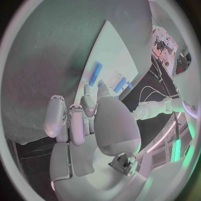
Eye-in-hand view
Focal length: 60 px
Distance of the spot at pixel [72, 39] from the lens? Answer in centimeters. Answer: Its depth is about 6.1 centimeters.
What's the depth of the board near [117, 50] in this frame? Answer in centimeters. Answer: Maybe 11.7 centimeters.
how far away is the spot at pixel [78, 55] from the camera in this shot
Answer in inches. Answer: That's 3.4 inches.
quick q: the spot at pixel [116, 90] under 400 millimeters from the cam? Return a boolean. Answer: true
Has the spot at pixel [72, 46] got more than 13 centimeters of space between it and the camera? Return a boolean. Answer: false
